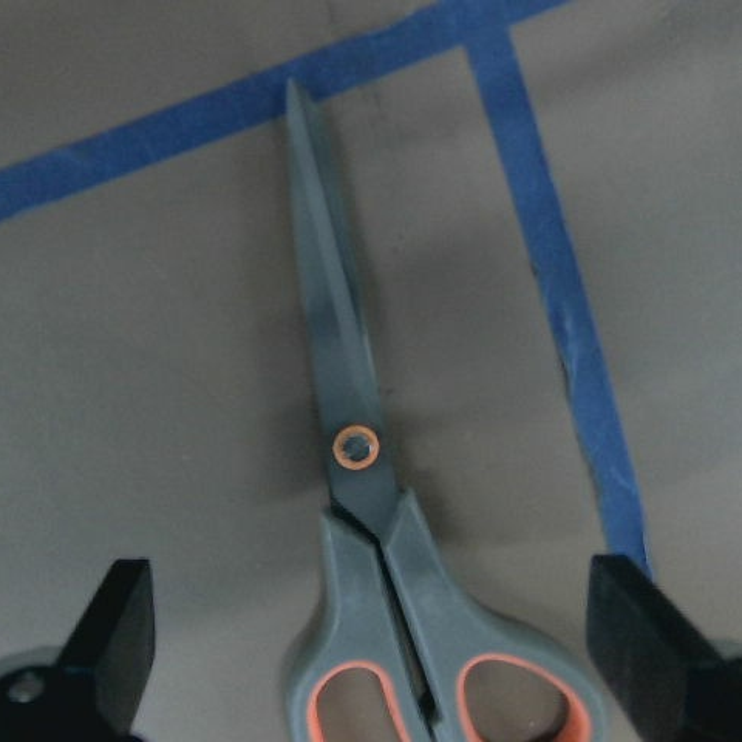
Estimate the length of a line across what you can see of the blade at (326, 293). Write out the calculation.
Real span ≈ 10.8 cm
Edge pixels: (287, 87), (372, 534)
Span in pixels = √((372 − 287)² + (534 − 87)²) = 455 px
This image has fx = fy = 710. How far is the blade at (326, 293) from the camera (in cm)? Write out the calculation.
Depth = focal length × real span / span in pixels = 710 × 10.8 / 455 = 16.9 cm
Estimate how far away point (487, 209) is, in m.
0.169
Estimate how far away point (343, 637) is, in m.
0.180
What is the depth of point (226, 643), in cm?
18.7
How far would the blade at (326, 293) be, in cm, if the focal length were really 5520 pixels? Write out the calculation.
Depth = focal length × real span / span in pixels = 5520 × 10.8 / 455 = 131.0 cm
